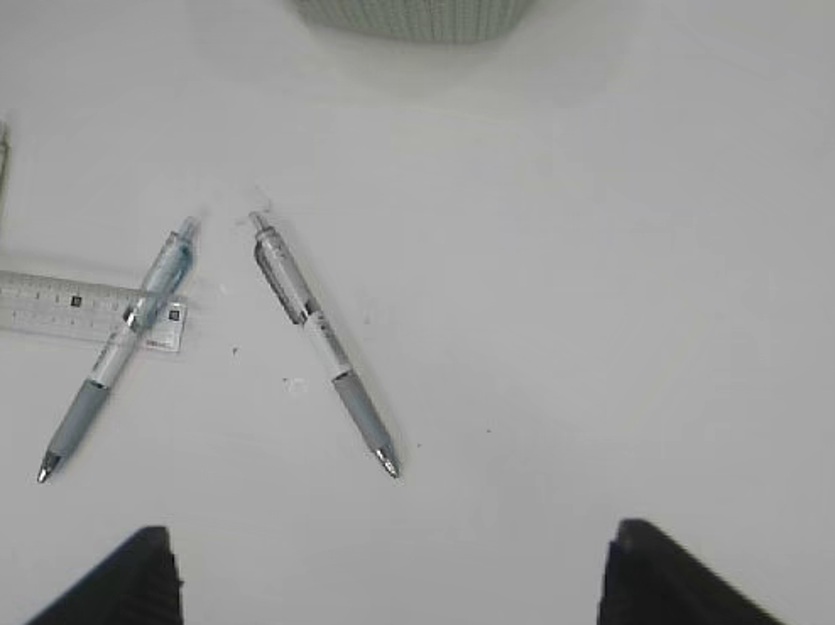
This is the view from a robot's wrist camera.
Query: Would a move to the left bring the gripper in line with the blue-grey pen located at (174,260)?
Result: Yes.
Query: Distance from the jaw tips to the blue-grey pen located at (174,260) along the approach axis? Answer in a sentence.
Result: The approach depth from the fingertips to the blue-grey pen located at (174,260) is about 12 inches.
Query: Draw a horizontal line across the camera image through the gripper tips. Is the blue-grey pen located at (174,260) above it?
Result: Yes.
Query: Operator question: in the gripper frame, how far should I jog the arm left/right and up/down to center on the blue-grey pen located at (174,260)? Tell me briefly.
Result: The gripper should go 4 inches left and 2 inches down.
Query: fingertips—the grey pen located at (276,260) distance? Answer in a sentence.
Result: The gap from the gripper tips to the grey pen located at (276,260) is around 12 inches.
